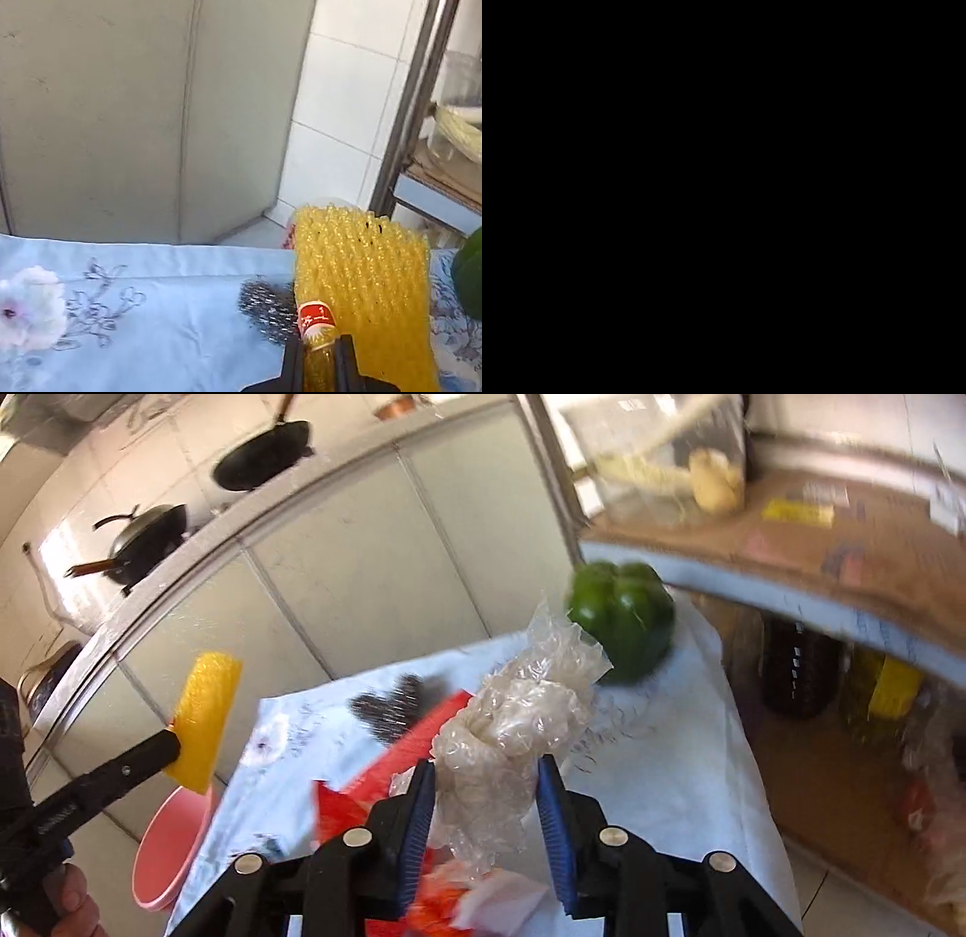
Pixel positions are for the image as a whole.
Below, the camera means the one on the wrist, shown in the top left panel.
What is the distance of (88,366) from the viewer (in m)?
0.27

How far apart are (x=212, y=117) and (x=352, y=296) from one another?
0.83 m

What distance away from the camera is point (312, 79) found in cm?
106.1

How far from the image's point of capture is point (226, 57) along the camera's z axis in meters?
0.87

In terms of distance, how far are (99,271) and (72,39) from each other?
434 millimetres

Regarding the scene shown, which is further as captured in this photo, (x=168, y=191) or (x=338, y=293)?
(x=168, y=191)

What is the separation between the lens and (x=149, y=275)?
0.34 meters

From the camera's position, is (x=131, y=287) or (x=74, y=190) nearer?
(x=131, y=287)

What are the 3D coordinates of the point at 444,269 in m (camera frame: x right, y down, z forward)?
(0.200, 0.071, 0.379)

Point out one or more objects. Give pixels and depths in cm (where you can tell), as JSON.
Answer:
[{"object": "yellow foam fruit net", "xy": [361, 299]}, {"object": "tabletop", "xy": [130, 369], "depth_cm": 27.0}]

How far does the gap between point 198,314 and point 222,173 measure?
72.6cm

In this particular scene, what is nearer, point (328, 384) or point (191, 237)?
point (328, 384)

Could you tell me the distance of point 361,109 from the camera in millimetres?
992

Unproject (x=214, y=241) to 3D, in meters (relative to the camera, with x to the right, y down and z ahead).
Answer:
(-0.071, 0.121, 1.134)

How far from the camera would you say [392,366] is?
0.386 feet

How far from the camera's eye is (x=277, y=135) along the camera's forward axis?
1.13 metres

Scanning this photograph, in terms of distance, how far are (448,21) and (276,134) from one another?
701 mm

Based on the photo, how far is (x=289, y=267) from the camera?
14.38 inches
